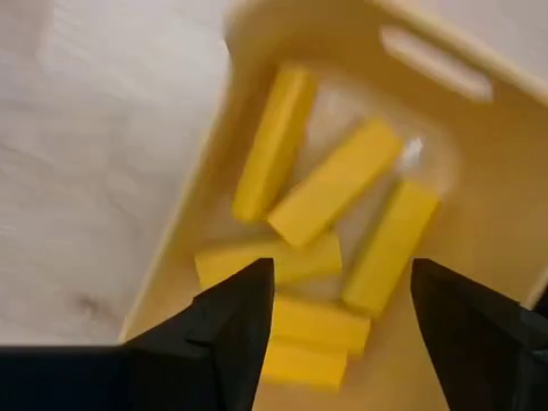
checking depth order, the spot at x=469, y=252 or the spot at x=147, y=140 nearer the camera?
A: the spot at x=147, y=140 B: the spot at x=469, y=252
B
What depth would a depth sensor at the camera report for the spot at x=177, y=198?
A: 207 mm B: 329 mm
A
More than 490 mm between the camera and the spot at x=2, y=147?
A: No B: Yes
A
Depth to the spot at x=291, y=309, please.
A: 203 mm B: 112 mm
A
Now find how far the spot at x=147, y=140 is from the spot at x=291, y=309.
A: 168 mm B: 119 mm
B
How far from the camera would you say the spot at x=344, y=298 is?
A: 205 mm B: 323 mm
A
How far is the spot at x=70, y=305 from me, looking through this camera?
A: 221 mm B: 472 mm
A
